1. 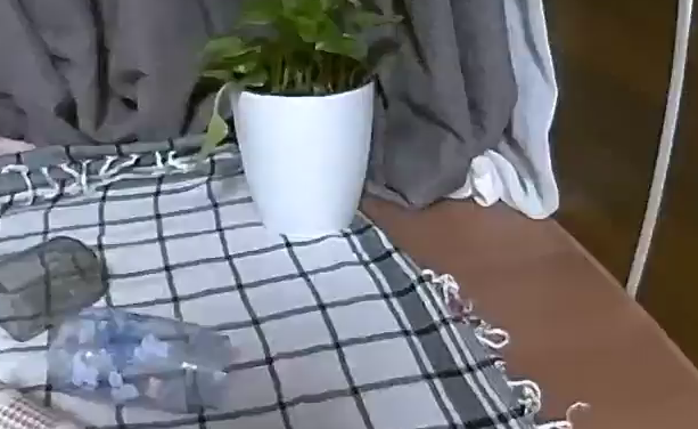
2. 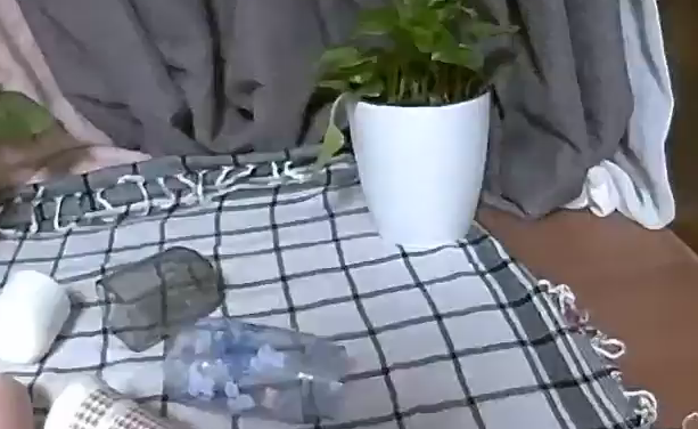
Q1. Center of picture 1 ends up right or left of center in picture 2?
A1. right

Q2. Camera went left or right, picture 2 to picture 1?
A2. right

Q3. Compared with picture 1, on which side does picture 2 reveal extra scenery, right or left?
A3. left

